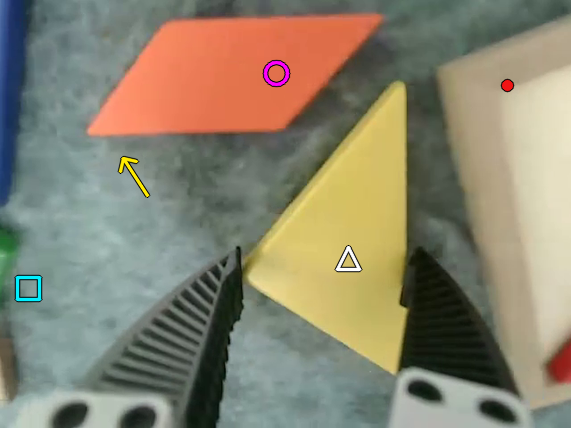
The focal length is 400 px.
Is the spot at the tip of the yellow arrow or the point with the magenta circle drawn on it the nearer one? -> The point with the magenta circle drawn on it is nearer.
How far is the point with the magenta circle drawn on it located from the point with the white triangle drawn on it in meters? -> Approximately 0.051 meters.
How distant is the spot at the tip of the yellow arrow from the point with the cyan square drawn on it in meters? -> Around 0.052 meters.
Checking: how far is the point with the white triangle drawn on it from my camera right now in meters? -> Somewhere near 0.107 meters.
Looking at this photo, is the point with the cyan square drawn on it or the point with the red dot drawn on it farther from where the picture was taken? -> The point with the cyan square drawn on it.
